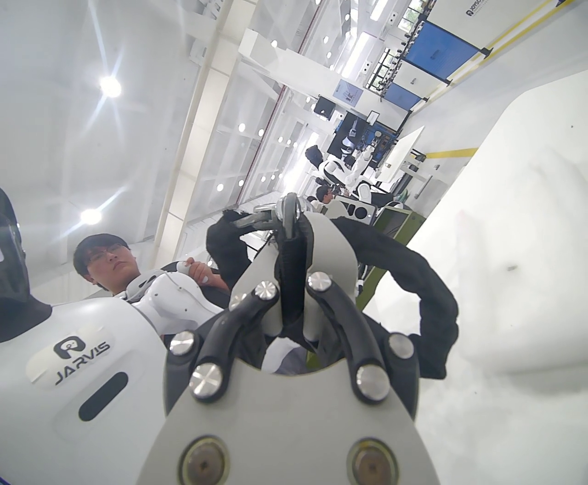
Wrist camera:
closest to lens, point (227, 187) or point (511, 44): Point (511, 44).
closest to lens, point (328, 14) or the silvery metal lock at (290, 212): The silvery metal lock at (290, 212).
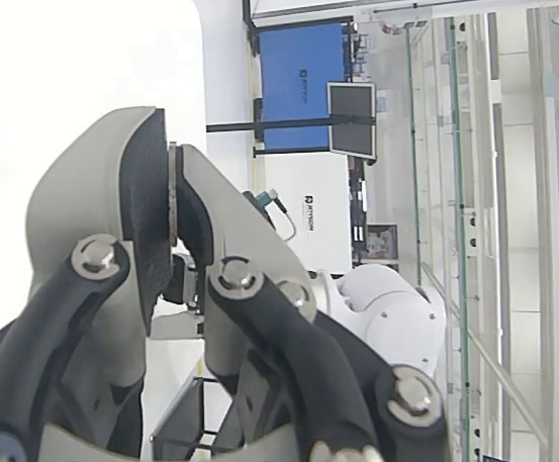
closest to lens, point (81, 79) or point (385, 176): Point (81, 79).
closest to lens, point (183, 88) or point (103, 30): Point (103, 30).
